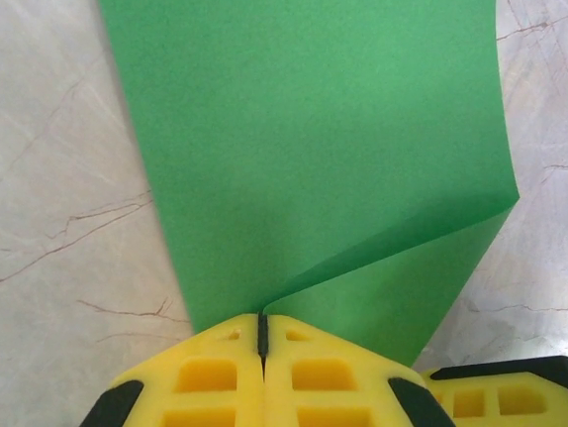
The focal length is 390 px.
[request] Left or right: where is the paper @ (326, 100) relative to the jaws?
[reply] right
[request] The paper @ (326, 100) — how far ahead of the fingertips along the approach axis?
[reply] approximately 20 mm
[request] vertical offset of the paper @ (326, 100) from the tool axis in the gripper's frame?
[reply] up 52 mm
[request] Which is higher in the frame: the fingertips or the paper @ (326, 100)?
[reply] the paper @ (326, 100)
